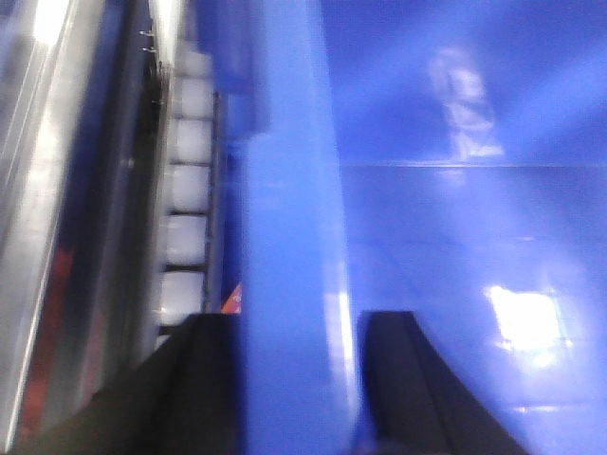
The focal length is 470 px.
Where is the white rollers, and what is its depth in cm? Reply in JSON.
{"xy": [185, 190], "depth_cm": 31.8}
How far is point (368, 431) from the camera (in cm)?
8.3
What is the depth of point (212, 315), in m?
0.107
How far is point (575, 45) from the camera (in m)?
0.240
